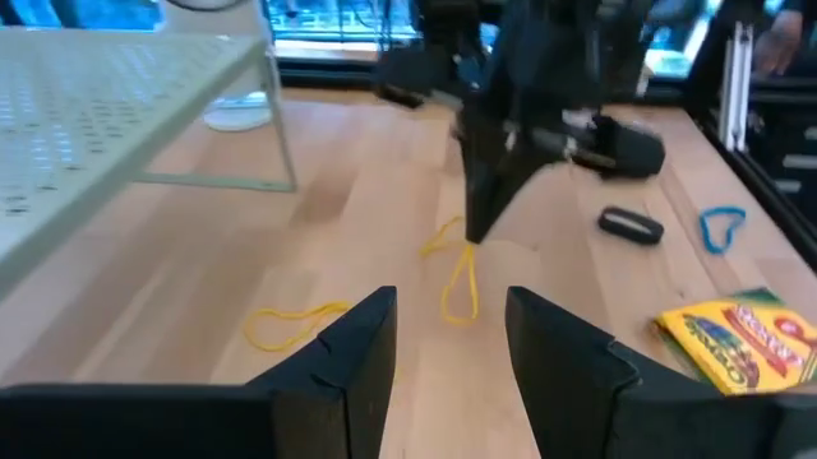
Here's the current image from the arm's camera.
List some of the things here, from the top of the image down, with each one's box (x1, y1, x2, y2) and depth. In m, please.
- white perforated metal rack: [0, 29, 295, 300]; 0.241 m
- blue rubber band: [700, 205, 747, 255]; 0.408 m
- black oval object: [597, 207, 664, 245]; 0.372 m
- yellow crayon box: [656, 295, 817, 394]; 0.287 m

